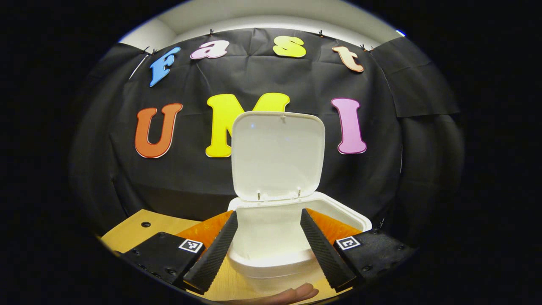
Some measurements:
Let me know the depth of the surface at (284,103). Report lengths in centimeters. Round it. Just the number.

51

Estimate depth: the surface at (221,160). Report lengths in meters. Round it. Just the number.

0.50

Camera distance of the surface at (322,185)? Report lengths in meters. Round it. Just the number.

0.57

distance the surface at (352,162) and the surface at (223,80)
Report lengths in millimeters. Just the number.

718

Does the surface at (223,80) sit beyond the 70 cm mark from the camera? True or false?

False

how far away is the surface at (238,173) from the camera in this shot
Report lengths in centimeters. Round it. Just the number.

25

